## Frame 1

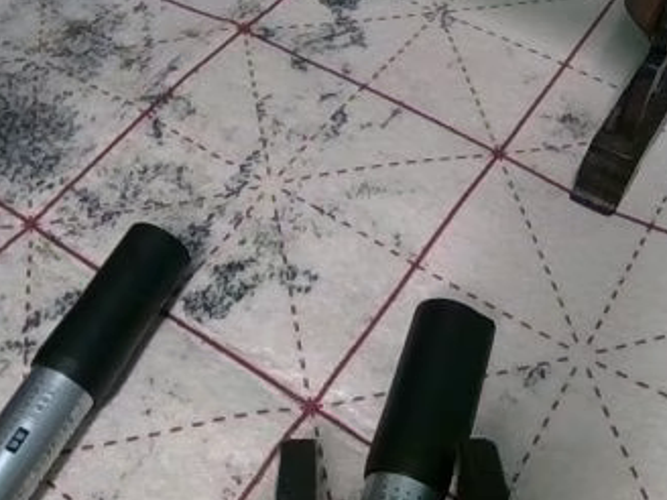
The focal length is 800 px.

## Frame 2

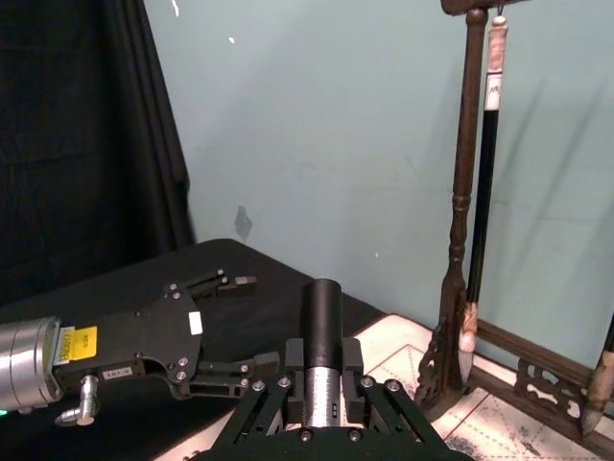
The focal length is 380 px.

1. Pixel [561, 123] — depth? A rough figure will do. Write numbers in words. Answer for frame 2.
thirty centimetres
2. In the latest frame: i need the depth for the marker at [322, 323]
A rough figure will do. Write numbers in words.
sixteen centimetres
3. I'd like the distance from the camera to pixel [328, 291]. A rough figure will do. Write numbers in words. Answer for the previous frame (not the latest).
twenty-one centimetres
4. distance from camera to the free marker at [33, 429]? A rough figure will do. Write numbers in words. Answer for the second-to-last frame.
eighteen centimetres
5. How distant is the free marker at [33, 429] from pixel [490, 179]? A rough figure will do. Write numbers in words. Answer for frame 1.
fourteen centimetres
